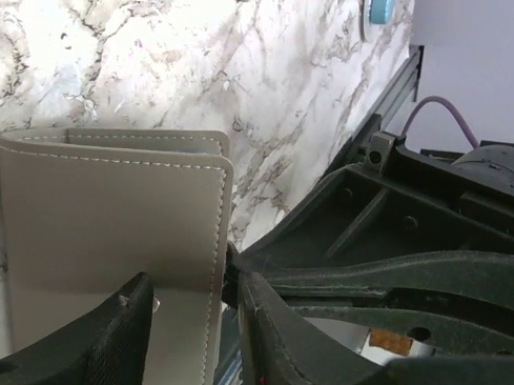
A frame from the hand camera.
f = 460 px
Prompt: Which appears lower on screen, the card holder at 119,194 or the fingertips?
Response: the fingertips

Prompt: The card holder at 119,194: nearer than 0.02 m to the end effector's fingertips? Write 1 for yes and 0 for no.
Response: 0

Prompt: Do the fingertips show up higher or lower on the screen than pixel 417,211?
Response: lower

